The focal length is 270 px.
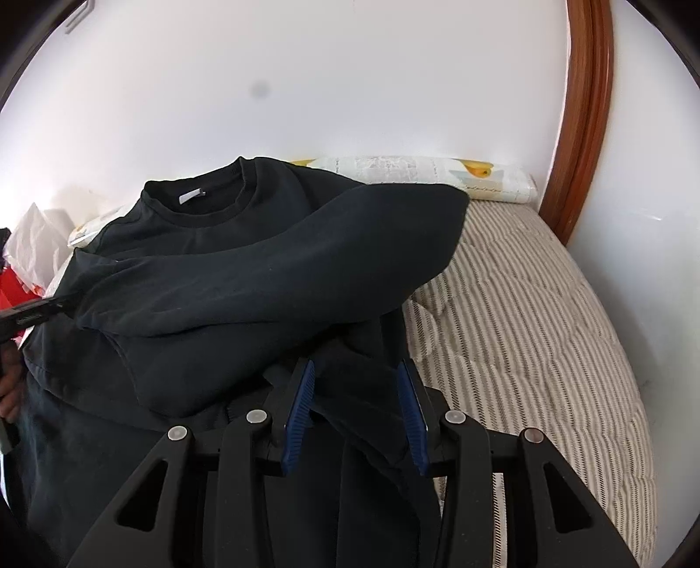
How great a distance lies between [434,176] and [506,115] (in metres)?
0.153

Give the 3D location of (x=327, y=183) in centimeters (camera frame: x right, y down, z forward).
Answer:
(-3.0, -12.7, 29.0)

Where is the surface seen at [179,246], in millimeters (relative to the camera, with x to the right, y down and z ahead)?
(-213, -59, 277)

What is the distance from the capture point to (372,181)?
30.7 centimetres

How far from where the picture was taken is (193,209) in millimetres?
296

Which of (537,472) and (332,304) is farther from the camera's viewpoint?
(332,304)

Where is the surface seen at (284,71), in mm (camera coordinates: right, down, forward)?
(-84, -272, 237)

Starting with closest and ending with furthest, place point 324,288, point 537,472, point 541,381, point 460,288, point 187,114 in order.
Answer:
point 537,472
point 324,288
point 541,381
point 460,288
point 187,114

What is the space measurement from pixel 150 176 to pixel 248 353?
393mm

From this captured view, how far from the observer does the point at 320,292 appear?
129 millimetres

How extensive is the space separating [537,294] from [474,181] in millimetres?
173

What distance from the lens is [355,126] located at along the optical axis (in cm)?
29.5

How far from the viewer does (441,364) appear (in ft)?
0.577

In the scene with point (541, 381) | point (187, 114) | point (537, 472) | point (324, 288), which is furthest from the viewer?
point (187, 114)

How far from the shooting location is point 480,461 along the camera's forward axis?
0.055 metres

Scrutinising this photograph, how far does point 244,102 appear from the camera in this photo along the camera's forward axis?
0.261 metres

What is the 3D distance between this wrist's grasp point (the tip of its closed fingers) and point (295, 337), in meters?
0.035

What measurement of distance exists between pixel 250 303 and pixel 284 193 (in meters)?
0.195

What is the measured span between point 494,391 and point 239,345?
0.537 ft

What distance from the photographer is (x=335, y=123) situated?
0.293 m

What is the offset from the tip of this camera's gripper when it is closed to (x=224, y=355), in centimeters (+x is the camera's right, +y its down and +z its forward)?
(-7.3, -0.2, 0.7)

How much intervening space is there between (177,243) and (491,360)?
353 mm

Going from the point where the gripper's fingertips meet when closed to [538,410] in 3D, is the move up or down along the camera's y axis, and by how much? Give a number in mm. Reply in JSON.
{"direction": "down", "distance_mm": 44}

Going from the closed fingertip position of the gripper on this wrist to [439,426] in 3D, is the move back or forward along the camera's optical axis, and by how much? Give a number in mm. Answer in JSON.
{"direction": "back", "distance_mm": 58}

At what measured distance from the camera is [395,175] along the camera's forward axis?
307 millimetres

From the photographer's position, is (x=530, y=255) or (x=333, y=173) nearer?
(x=530, y=255)

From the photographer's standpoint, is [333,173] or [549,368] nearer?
[549,368]
